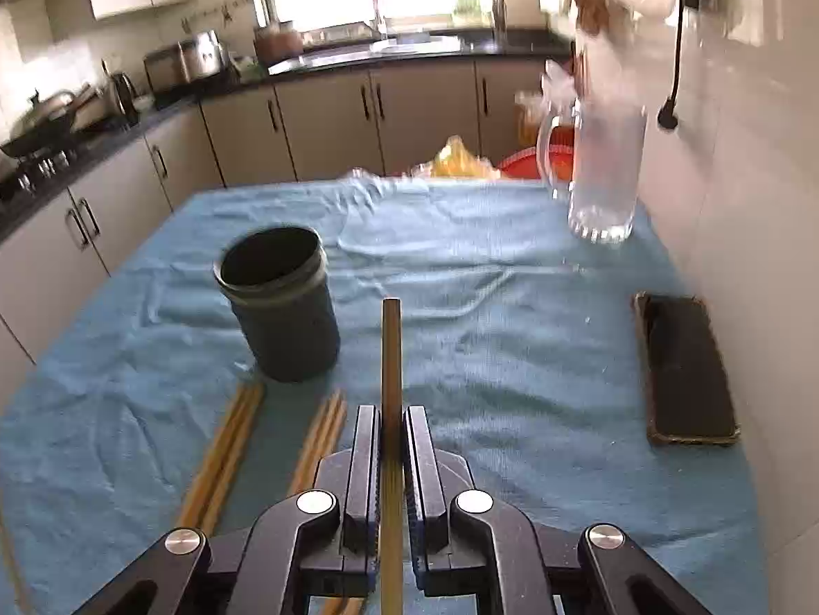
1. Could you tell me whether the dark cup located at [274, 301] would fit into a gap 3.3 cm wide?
No.
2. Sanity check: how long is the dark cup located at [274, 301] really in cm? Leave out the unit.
12.3
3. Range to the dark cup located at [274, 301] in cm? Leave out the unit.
28.0
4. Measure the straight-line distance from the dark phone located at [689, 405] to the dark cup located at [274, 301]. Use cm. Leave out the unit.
31.2
